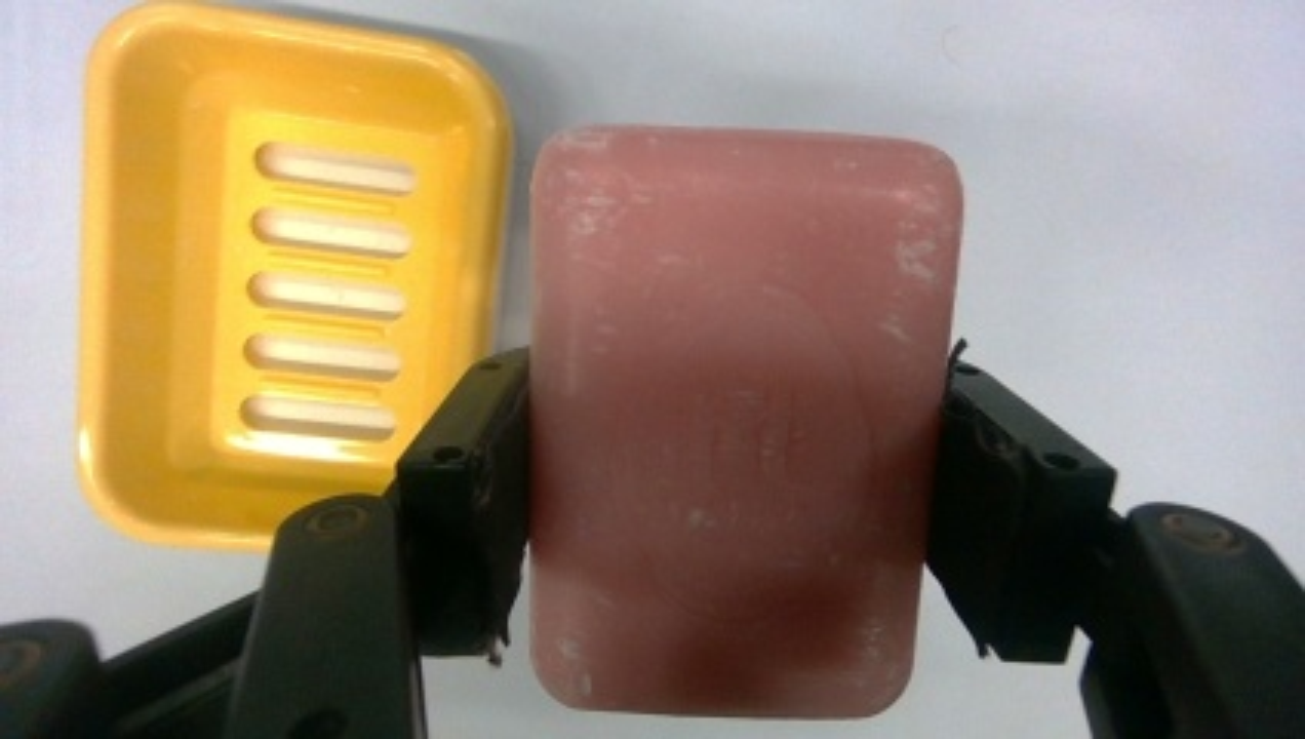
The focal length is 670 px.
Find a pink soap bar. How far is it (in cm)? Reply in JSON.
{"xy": [746, 250], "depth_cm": 6.9}
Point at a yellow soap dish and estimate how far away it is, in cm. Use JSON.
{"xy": [300, 140], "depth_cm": 17.8}
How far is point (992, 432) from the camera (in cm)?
7.0
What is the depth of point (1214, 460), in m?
0.238
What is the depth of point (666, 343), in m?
0.071
